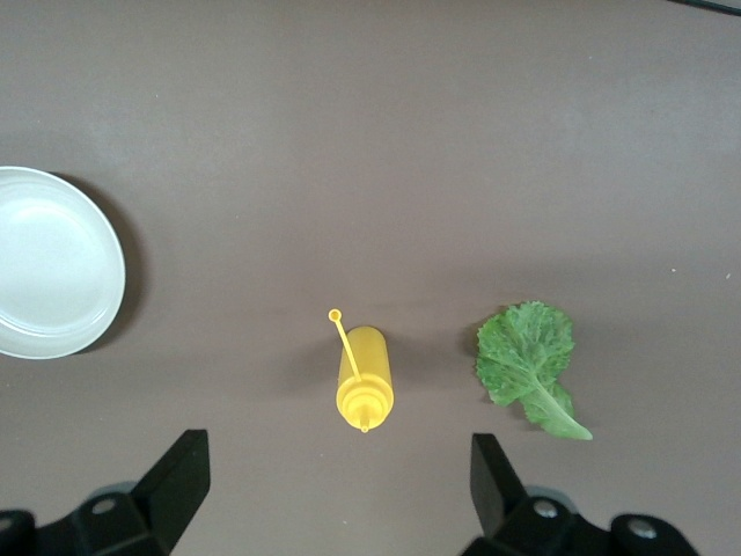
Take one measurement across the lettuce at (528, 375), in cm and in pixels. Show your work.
True size ~ 13.8 cm
Edges: (516, 306), (538, 424)
Apparent size = sqrt((538 - 516)**2 + (424 - 306)**2) = 120 px
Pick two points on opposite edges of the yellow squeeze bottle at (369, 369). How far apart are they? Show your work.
True size ~ 4.4 cm
Edges: (340, 372), (389, 367)
Apparent size = sqrt((389 - 340)**2 + (372 - 367)**2) = 49 px
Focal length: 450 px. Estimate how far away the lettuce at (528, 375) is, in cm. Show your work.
Distance = focal length * true size / apparent size = 450 * 13.8 / 120 = 51.8 cm
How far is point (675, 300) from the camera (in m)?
0.51
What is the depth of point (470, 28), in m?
0.44
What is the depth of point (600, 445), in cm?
54.1
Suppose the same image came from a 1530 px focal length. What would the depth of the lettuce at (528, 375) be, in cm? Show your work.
Distance = focal length * true size / apparent size = 1530 * 13.8 / 120 = 175.9 cm
